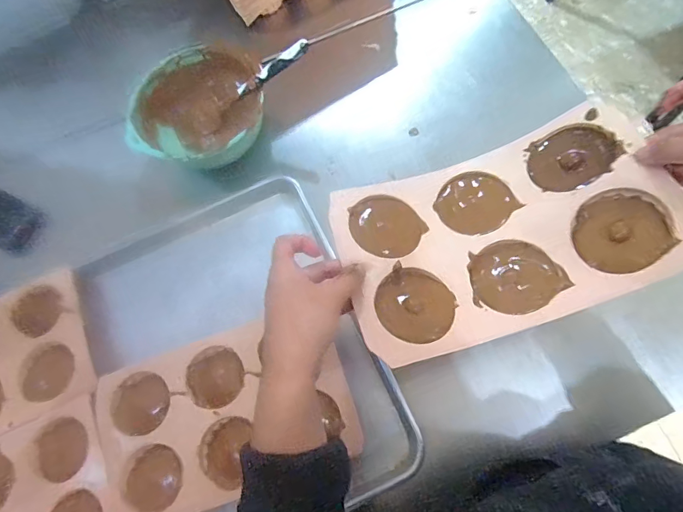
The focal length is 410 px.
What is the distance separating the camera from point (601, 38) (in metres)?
1.370

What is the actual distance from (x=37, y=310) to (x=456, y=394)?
0.513 metres

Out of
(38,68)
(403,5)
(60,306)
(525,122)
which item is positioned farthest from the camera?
(38,68)

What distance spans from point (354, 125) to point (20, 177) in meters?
0.649

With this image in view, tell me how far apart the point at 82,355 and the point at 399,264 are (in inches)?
15.50

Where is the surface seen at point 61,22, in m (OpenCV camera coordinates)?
(-0.488, -0.409, 0.720)

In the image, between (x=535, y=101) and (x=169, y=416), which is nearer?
(x=169, y=416)

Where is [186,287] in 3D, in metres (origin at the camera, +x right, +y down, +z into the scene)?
(-0.200, 0.041, 0.536)

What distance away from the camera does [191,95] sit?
58.1 cm

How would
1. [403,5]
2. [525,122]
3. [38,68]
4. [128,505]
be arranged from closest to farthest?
[128,505] → [525,122] → [403,5] → [38,68]

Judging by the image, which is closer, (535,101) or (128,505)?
(128,505)

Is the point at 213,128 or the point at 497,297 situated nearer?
the point at 497,297

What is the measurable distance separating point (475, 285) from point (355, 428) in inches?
7.96

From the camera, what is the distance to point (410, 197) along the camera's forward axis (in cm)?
40.9

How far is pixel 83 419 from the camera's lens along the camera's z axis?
459mm

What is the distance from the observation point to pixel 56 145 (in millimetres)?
785

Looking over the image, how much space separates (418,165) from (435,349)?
12.19 inches

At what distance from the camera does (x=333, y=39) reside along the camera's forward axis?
2.196 feet

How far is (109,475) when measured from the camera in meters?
0.436

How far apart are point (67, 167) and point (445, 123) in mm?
721

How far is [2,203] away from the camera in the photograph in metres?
0.615

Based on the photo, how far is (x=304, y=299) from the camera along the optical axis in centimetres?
31.0

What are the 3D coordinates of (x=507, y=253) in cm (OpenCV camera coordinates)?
(14.9, -0.2, 37.0)
